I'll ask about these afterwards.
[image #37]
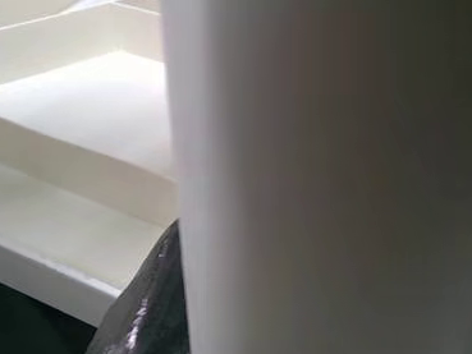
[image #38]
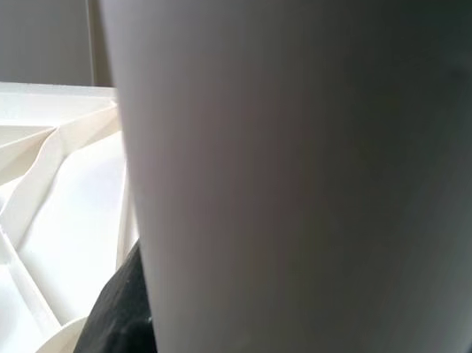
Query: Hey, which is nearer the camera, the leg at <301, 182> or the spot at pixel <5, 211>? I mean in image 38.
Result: the leg at <301, 182>
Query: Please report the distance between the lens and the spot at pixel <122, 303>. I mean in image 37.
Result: about 69 millimetres
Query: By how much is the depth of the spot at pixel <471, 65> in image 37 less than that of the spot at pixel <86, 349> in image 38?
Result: 21 millimetres
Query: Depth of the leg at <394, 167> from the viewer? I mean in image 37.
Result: about 46 millimetres
